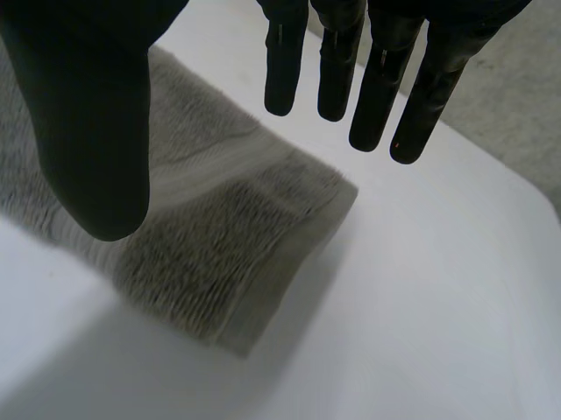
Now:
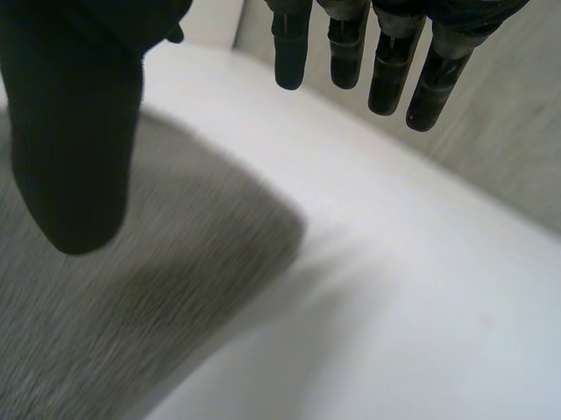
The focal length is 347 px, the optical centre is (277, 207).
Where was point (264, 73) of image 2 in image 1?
out of view
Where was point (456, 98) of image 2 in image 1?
out of view
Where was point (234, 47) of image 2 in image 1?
out of view
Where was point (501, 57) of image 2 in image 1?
out of view
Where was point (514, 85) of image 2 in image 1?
out of view
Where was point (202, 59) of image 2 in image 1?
out of view
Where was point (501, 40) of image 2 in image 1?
out of view
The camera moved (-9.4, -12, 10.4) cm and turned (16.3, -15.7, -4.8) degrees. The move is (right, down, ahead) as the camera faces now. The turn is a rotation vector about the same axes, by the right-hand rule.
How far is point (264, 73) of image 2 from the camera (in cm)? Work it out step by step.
Same point in image 1: out of view, so can't triangulate
Depth: about 76.5 cm
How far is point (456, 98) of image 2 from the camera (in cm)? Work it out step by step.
Same point in image 1: out of view, so can't triangulate
Depth: about 57.6 cm
